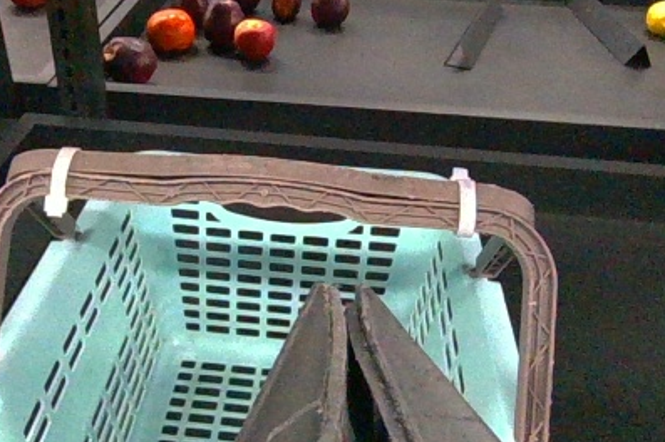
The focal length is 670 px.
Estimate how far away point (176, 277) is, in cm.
59.4
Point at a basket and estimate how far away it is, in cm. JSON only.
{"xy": [143, 330], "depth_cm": 56.2}
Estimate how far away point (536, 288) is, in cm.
31.4
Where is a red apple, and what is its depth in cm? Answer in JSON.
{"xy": [255, 35], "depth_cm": 117.6}
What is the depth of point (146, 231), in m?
0.56
